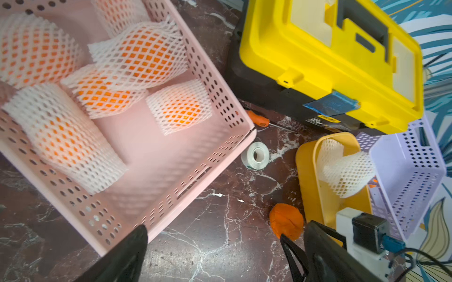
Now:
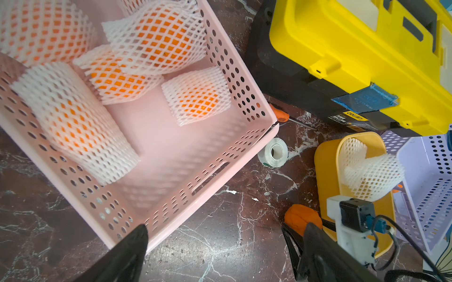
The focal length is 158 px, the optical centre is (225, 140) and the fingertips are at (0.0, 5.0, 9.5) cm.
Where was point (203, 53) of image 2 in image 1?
[185, 67]
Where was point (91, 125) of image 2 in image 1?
[79, 139]
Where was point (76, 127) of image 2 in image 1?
[65, 142]
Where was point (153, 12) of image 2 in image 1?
[135, 34]
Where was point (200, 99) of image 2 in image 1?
[182, 110]
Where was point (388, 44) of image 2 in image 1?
[342, 57]
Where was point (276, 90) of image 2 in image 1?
[255, 98]
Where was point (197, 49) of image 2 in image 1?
[178, 64]
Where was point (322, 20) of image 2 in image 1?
[282, 40]
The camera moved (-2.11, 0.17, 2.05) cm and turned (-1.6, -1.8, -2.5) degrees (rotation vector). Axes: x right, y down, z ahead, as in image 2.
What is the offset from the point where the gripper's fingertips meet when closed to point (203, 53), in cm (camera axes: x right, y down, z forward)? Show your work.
In image 1: (185, 67)
Lens distortion: small
With the camera's turn undone = (185, 67) rotated by (1.6, 1.8, 2.5) degrees = (193, 61)
Parallax in x = 193 - 203 = -10 px
Pixels from centre = 193 - 225 = -32 px
Depth = (focal length × move right - pixels from centre × move ahead) / parallax = (158 × (-2.11) - (-32) × 2.05) / (-10) = (-333.38 - (-65.6)) / (-10) = -267.78 / (-10) = 26.8 cm
Right of the camera ≈ -3.8 cm
Down from the camera ≈ -13.9 cm
Offset = (right, down, depth) - fingertips = (-3.8, -13.9, 26.8) - (0.0, 5.0, 9.5) = (-3.8, -18.9, 17.3) cm
Is that point where the fingertips would close? no
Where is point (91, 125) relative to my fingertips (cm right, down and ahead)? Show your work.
In image 1: (79, 139)
Lens distortion: small
With the camera's turn undone = (79, 139) rotated by (1.6, 1.8, 2.5) degrees = (88, 129)
Parallax in y = 129 - 125 = 4 px, too small to triangulate
Depth ≈ 18.2 cm
Right of the camera = (x - centre x) × depth / focal length = (91 - 225) × 18.2 / 158 = -15.4 cm
Down from the camera = (y - centre y) × depth / focal length = (125 - 140) × 18.2 / 158 = -1.7 cm
Offset = (right, down, depth) - fingertips = (-15.4, -1.7, 18.2) - (0.0, 5.0, 9.5) = (-15.4, -6.7, 8.7) cm
Is that point where the fingertips would close? no
